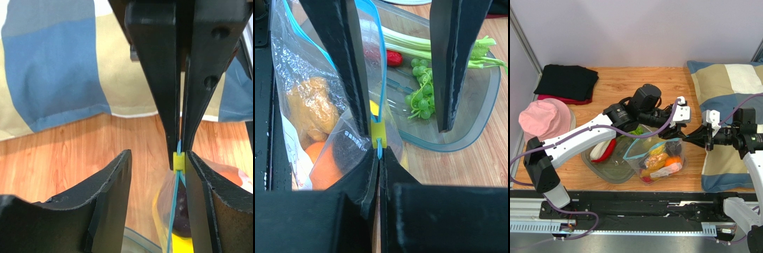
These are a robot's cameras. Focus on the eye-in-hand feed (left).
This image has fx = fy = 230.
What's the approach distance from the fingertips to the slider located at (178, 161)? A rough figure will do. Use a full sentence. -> Moving straight along its axis, the tool tip reaches the level of the slider located at (178, 161) after 0.01 m.
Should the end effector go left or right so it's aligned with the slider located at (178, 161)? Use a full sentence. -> In the photo, the slider located at (178, 161) is found to the right of the gripper.
